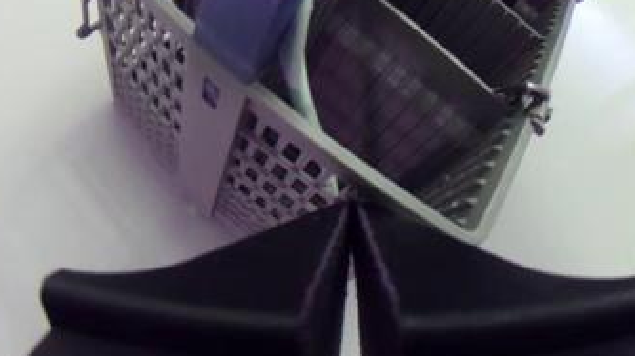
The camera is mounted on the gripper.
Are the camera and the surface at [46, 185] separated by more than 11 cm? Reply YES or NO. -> YES
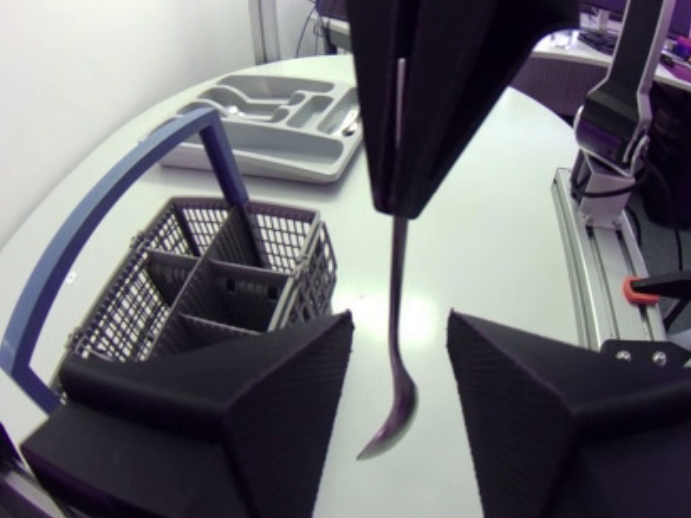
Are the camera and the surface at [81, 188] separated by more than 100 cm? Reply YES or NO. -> NO
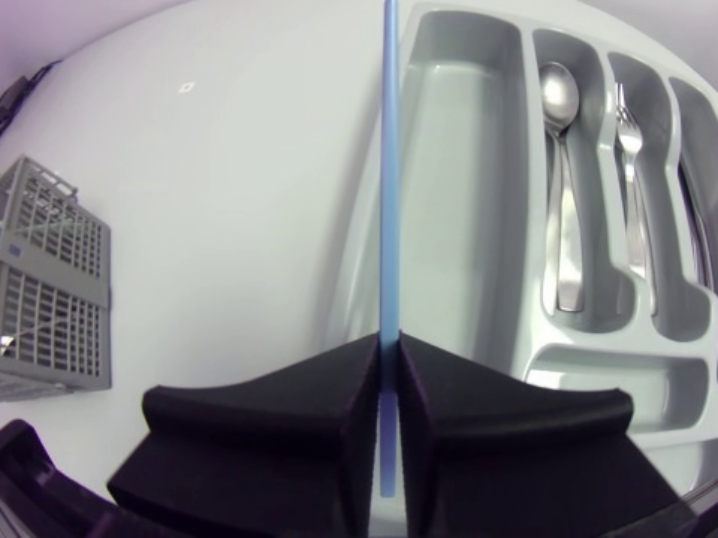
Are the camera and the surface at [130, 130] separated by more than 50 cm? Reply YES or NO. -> NO
